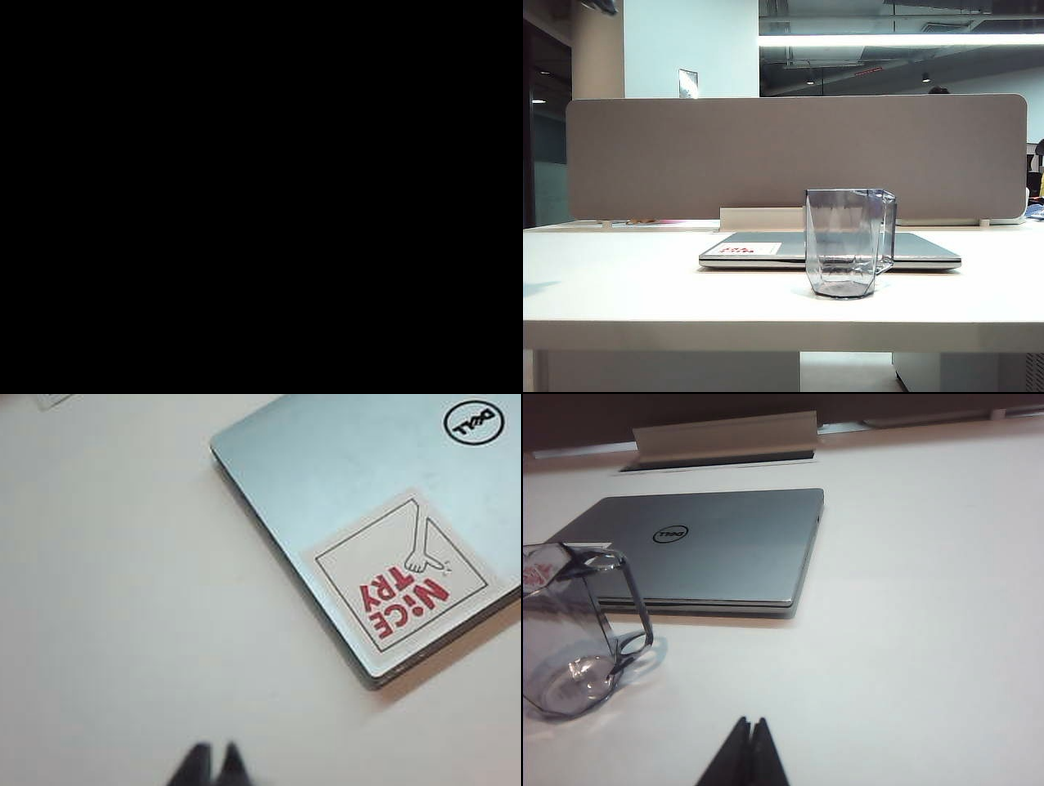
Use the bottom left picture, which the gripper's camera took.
The gap from the gripper tips to the laptop at (x=483, y=447) is around 38.7 centimetres.
